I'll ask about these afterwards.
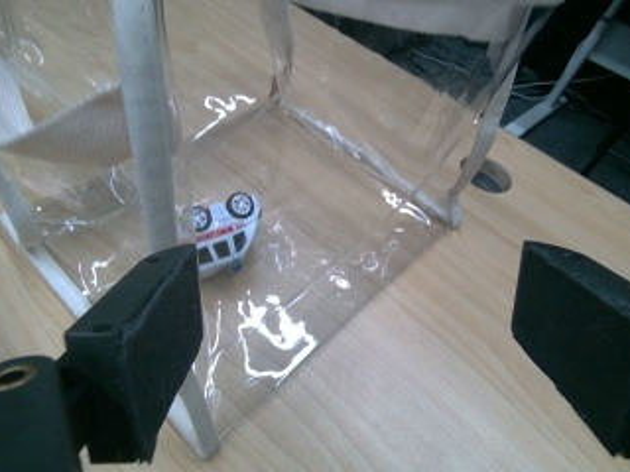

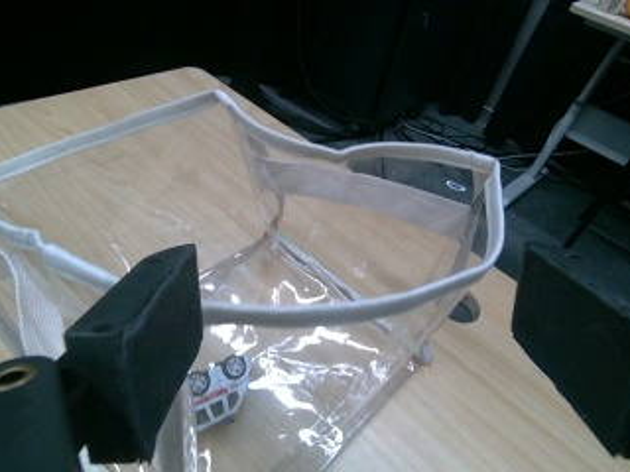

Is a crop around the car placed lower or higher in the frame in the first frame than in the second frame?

higher

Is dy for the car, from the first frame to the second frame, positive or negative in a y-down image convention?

positive

